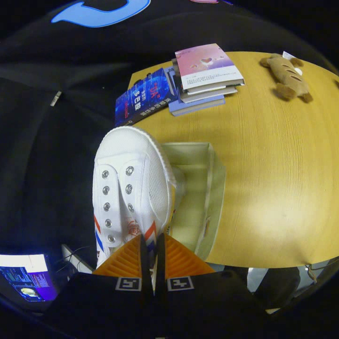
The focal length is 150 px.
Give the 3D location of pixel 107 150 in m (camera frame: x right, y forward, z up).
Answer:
(-0.058, 0.136, 0.021)

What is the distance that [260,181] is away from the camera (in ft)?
1.032

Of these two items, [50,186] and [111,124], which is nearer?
[50,186]

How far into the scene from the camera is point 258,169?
322 millimetres

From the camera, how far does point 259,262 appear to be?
10.26 inches

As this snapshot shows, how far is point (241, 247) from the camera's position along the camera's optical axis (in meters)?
0.300

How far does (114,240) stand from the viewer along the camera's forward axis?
118mm

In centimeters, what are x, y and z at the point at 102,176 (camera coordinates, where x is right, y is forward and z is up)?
(-6.1, 13.1, -0.7)

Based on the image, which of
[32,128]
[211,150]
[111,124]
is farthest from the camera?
[111,124]

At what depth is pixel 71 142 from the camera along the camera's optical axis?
76.8 centimetres

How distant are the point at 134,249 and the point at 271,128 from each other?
402 mm

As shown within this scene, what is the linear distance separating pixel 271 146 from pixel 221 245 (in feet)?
0.993

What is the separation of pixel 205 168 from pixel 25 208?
0.889 meters

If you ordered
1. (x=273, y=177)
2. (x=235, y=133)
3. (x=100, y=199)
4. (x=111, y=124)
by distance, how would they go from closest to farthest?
(x=100, y=199) → (x=273, y=177) → (x=235, y=133) → (x=111, y=124)

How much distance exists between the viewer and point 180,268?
2.98 inches

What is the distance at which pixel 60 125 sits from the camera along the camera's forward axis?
70.0cm

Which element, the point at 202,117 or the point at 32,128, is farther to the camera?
the point at 32,128

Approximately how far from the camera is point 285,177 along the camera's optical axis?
11.10 inches

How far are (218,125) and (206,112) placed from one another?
6.4cm

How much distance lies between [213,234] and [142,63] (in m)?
0.924

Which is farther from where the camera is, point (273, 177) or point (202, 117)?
point (202, 117)

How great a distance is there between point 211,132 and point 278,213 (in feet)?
0.955

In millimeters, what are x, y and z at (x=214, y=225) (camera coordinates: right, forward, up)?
(101, 305, -138)
